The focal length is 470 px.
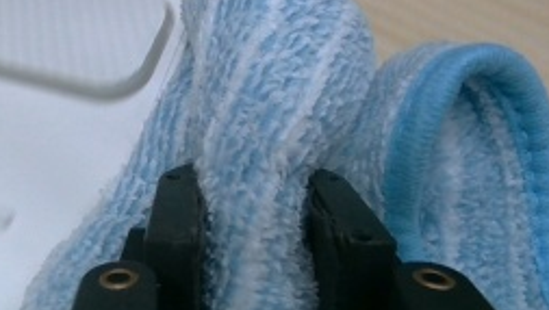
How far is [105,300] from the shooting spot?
60 millimetres

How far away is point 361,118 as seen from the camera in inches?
3.88

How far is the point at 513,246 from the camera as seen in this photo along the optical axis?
0.107m

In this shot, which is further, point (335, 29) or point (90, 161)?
point (90, 161)

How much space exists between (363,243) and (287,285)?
0.015 m

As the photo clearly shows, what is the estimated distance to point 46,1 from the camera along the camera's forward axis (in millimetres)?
158

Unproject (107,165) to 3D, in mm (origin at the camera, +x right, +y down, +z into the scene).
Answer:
(-47, 3, 129)

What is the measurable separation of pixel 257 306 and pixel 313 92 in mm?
41

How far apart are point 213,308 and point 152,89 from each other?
0.085 metres

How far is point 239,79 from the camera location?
91mm

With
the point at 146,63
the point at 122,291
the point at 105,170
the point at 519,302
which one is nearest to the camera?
the point at 122,291

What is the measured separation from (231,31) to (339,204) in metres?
0.040

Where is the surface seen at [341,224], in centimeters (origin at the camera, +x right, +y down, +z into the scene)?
(1.0, 1.1, 7.7)

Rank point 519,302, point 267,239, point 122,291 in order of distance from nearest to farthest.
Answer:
1. point 122,291
2. point 267,239
3. point 519,302

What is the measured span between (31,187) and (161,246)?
0.074 metres

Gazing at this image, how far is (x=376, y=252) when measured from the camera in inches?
2.91

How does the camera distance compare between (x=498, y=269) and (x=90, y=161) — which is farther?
(x=90, y=161)

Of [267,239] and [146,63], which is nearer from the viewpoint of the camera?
[267,239]

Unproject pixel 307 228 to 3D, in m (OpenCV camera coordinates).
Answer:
(0.006, 0.013, 0.086)

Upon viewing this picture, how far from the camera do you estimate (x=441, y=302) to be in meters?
0.067

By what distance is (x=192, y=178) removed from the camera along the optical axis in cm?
8.9

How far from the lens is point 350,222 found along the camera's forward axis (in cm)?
7.8
